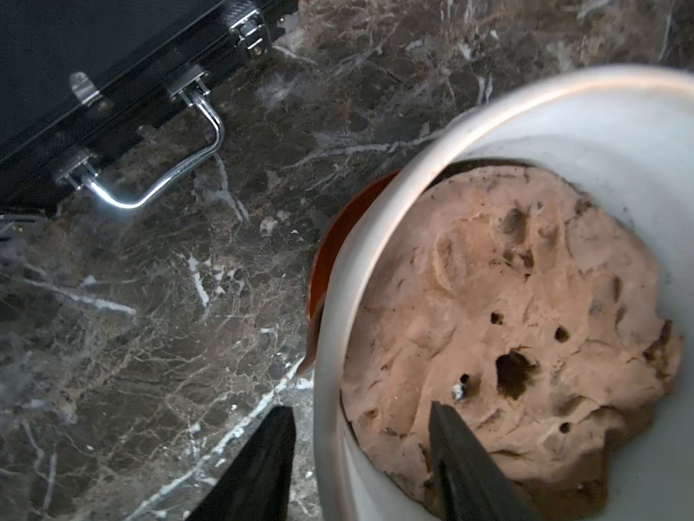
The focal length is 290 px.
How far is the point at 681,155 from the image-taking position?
0.097 m

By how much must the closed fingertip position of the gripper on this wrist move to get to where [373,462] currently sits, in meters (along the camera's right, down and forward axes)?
(0.008, 0.037, 0.037)

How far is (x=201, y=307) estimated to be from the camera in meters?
0.249

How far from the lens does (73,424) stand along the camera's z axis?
24.9 cm

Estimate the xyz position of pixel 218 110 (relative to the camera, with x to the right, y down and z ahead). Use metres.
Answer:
(-0.104, -0.115, 0.242)

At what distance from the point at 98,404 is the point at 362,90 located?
0.325 metres

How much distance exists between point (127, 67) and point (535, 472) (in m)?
0.309

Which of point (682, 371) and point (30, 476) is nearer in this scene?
point (682, 371)

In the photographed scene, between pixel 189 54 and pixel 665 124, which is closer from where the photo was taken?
pixel 665 124

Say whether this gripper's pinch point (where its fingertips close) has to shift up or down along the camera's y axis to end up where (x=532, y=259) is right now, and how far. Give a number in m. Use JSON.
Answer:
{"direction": "up", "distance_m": 0.049}

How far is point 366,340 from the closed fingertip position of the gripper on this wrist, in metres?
0.035

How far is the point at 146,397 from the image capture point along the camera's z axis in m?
0.251

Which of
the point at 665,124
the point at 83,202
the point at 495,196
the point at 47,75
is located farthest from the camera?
the point at 83,202

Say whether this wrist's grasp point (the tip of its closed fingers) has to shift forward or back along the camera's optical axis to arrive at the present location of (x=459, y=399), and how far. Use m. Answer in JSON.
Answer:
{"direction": "forward", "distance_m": 0.040}

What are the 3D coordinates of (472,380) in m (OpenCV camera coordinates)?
(0.059, 0.052, 0.135)

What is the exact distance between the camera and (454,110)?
0.253 meters

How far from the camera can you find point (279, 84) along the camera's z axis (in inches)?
9.56

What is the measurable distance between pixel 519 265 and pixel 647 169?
58mm

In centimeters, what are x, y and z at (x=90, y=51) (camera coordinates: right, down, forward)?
(-15.2, -11.7, 17.8)

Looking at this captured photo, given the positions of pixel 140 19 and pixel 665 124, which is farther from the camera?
pixel 140 19

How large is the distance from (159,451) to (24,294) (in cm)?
15.8

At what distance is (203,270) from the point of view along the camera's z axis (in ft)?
0.814

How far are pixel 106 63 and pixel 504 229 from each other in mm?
241

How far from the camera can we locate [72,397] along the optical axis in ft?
0.814

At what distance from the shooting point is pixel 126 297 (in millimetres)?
246

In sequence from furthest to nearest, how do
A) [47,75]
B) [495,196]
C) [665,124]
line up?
[47,75], [495,196], [665,124]

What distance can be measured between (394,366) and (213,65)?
0.230 meters
